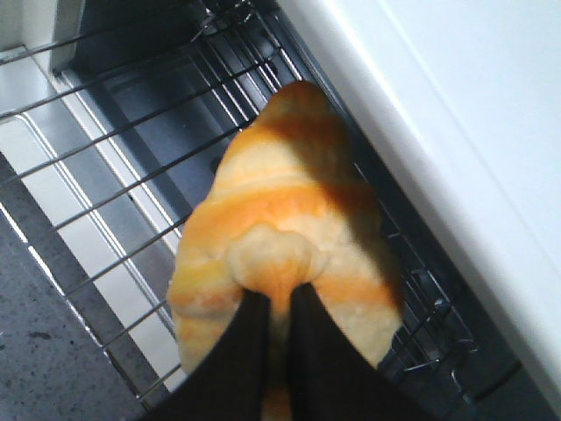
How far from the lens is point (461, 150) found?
0.087 m

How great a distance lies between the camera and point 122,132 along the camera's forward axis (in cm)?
21.7

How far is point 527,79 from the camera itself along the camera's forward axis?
10.7cm

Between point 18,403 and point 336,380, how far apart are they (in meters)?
0.191

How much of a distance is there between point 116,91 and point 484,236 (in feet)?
0.652

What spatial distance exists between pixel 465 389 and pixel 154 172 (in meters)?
0.209

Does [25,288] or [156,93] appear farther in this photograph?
[156,93]

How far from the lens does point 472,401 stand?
0.784 ft

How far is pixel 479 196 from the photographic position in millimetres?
85

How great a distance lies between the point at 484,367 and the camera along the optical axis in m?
0.247

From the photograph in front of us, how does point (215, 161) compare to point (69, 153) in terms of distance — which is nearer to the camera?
point (69, 153)

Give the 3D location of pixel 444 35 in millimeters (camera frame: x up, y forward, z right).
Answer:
(36, 94, 35)

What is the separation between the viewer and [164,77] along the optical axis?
0.243 m

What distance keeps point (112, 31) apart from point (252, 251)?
15.4cm

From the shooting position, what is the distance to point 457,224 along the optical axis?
85 millimetres

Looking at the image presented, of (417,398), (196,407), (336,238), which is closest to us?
(196,407)

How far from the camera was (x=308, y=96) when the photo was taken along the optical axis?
14.0 cm

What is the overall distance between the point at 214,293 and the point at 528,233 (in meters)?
0.074

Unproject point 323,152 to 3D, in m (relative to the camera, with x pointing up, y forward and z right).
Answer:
(0.015, 0.128, 0.012)

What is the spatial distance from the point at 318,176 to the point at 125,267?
0.401ft

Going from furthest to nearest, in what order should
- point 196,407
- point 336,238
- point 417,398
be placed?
point 417,398 > point 336,238 > point 196,407

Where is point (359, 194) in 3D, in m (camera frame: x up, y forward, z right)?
(0.002, 0.125, 0.022)

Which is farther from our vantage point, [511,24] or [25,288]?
[25,288]
